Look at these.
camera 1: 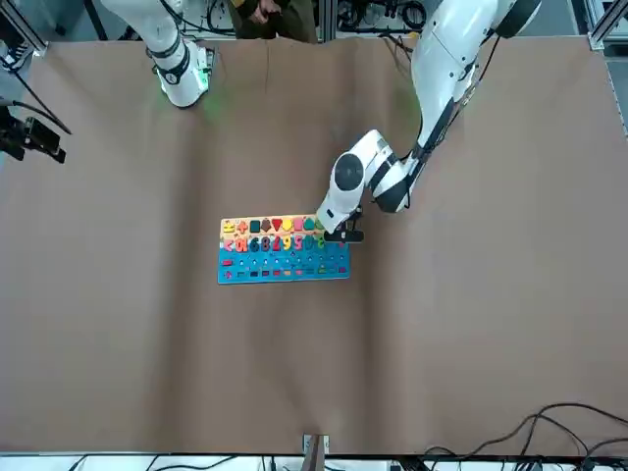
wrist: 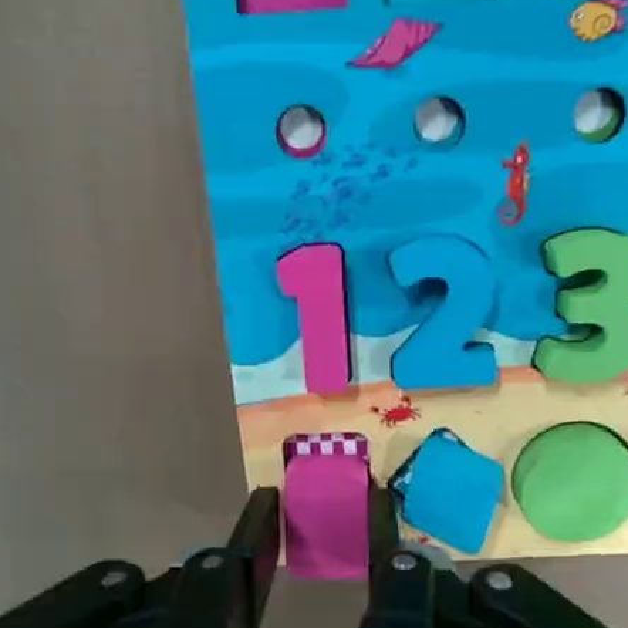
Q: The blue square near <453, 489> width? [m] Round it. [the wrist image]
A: 0.03
